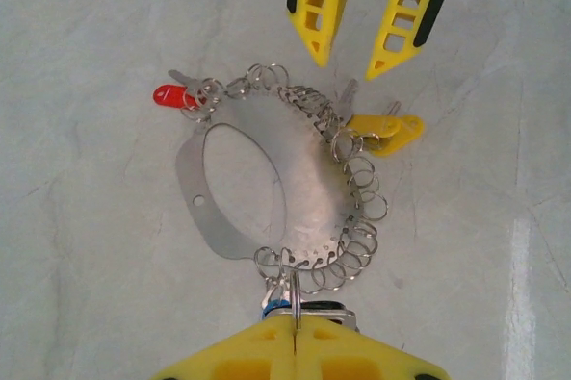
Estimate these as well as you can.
Operator: What would it take, sideways and vertically, for the arm to point at the red-tagged key?
1. left 11 centimetres, up 1 centimetre
2. right 11 centimetres, up 1 centimetre
Robot: 1
Operator: How far is it, along the gripper's heading, from the fingertips to the red-tagged key?
1. 54 centimetres
2. 111 centimetres
3. 26 centimetres
Robot: 3
